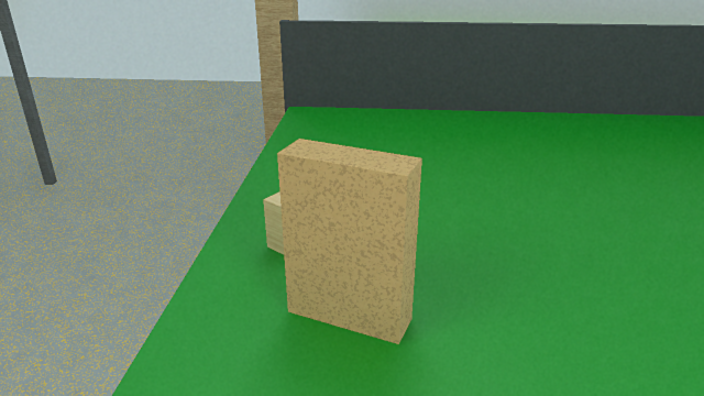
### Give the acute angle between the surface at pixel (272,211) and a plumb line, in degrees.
0

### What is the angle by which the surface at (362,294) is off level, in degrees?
90

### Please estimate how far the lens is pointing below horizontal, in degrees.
27

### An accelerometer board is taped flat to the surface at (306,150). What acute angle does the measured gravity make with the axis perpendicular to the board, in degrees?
0

